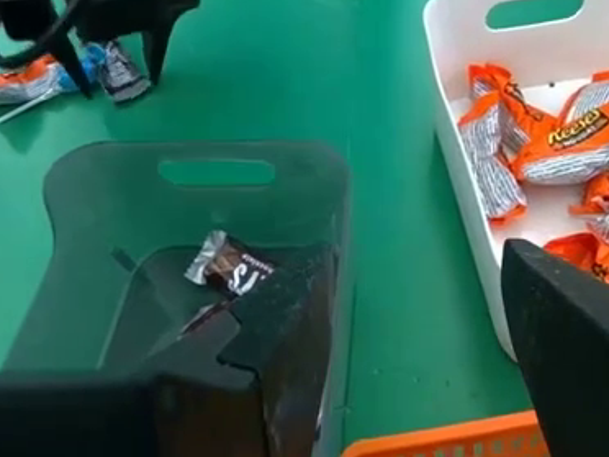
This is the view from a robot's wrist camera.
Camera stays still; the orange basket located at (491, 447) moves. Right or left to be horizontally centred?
left

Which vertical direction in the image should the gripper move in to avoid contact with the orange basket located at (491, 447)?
up

